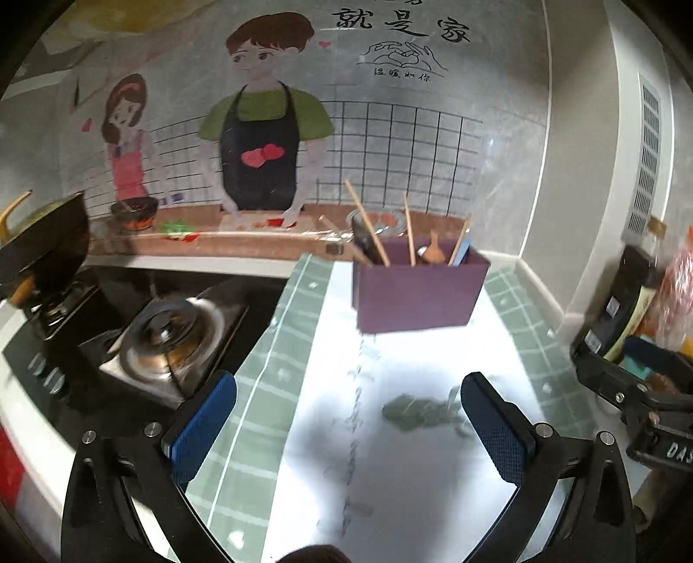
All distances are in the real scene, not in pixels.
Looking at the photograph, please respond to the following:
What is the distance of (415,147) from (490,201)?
176 mm

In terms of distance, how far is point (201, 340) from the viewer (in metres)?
0.32

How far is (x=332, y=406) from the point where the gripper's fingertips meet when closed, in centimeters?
16.3

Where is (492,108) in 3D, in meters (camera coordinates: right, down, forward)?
(0.254, -0.323, 0.334)

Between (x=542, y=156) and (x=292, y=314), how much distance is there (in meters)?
0.54

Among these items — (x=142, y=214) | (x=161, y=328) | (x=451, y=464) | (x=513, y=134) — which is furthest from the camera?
(x=142, y=214)

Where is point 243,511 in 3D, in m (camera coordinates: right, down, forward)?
(-0.089, 0.186, 0.157)

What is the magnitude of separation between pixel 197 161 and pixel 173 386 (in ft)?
1.42

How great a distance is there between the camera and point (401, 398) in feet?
0.92

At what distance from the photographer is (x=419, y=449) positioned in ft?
0.73

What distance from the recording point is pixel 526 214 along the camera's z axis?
1.422ft

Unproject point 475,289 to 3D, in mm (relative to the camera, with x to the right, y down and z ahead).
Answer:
(180, -5, 346)

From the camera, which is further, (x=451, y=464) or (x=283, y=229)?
(x=283, y=229)

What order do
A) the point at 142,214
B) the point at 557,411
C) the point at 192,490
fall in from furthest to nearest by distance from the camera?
the point at 142,214
the point at 557,411
the point at 192,490

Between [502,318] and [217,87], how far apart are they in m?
0.67

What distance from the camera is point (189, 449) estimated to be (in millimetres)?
61

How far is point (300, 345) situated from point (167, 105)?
563 mm

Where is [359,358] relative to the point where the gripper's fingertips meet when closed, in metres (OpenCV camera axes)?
(0.014, 0.048, 0.196)

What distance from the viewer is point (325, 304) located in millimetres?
410

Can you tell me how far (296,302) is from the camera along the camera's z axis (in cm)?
39.7

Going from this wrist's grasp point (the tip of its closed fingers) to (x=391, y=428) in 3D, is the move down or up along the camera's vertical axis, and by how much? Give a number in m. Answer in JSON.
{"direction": "down", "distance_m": 0.104}

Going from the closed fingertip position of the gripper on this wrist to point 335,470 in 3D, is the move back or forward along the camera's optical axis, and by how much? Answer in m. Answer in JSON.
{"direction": "forward", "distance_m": 0.072}

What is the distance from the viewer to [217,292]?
401 millimetres

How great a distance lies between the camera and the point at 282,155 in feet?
1.40

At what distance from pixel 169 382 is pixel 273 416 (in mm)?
144

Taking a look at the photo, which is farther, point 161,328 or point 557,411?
point 161,328

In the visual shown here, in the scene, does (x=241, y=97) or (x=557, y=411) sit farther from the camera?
(x=241, y=97)
